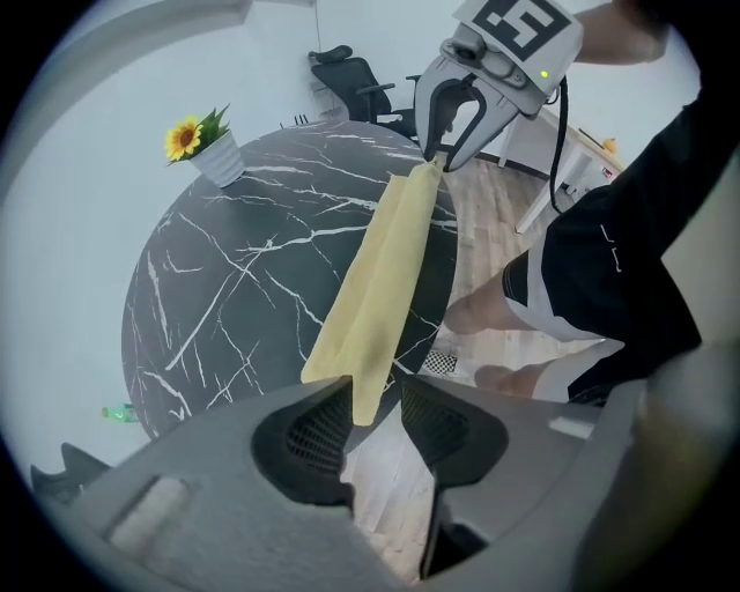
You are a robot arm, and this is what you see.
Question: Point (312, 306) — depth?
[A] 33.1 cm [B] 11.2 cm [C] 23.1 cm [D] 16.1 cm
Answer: D

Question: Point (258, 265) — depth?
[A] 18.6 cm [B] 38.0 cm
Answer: A

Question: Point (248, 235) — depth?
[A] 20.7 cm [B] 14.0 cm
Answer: A

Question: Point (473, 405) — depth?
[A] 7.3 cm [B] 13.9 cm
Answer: A

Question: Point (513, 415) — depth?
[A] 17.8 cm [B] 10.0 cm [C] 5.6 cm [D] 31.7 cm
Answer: C

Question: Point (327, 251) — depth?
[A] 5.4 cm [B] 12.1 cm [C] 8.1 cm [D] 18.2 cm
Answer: D

